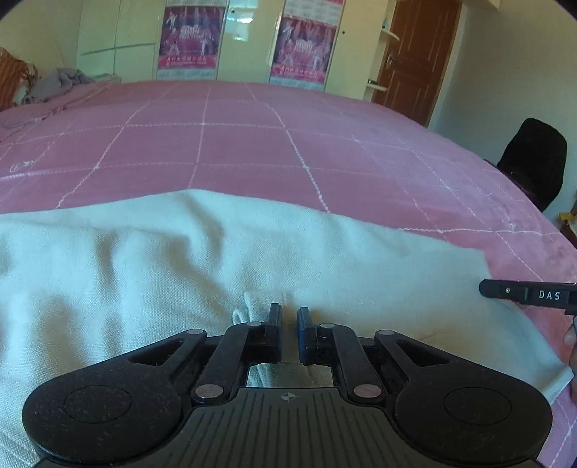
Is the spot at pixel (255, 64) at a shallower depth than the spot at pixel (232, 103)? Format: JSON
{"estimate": false}
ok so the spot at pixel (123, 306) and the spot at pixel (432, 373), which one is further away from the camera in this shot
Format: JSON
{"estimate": "spot at pixel (123, 306)"}
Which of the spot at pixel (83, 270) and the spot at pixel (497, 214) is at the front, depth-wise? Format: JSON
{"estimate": "spot at pixel (83, 270)"}
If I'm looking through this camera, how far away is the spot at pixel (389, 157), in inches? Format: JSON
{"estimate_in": 19.9}
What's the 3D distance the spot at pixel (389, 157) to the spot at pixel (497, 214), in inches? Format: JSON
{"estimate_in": 10.4}
